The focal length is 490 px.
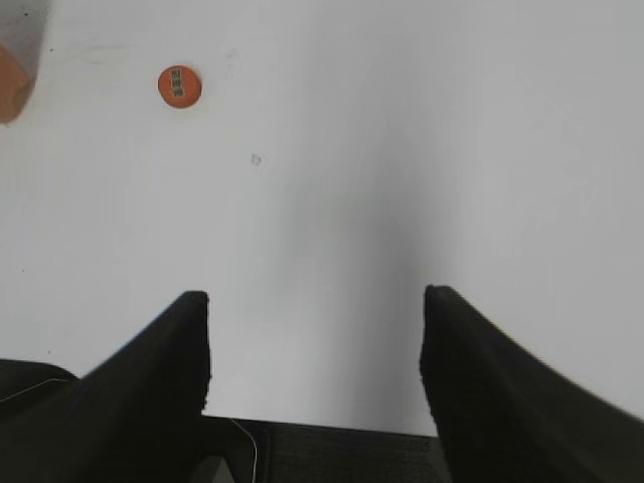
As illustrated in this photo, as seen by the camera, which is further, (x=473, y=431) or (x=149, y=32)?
(x=149, y=32)

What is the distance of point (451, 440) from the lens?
10.1 cm

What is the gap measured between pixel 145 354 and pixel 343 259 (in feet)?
0.870

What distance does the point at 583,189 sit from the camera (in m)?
0.362

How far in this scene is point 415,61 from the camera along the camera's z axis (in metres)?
0.368

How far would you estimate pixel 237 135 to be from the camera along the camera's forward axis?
35.6 cm

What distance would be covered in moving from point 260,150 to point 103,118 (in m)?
0.113

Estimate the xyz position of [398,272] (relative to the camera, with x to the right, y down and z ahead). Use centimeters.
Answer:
(5.3, 3.5, 34.9)

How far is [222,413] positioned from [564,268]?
0.846ft

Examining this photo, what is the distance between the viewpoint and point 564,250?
35.6 cm

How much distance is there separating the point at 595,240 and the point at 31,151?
15.92 inches

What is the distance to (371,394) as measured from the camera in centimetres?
33.8

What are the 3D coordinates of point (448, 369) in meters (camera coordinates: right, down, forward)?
(0.025, 0.030, 0.100)

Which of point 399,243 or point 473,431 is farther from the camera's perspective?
point 399,243

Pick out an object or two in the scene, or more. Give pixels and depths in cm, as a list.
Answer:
- bottle [13,86]: 33.4 cm

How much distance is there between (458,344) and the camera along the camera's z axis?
0.307 feet

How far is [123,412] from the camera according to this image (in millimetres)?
71
